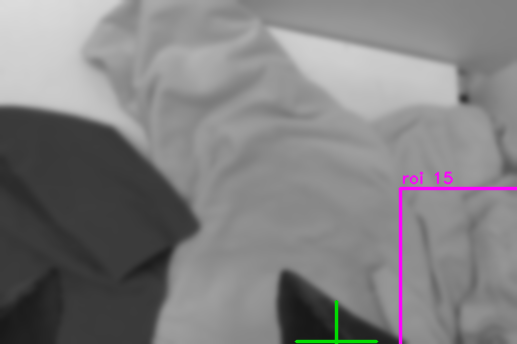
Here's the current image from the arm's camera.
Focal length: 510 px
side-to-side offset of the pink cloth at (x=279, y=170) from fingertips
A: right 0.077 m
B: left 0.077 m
A
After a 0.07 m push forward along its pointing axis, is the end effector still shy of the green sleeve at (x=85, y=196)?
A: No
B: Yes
B
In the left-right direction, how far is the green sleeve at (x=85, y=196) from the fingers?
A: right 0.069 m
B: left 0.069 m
B
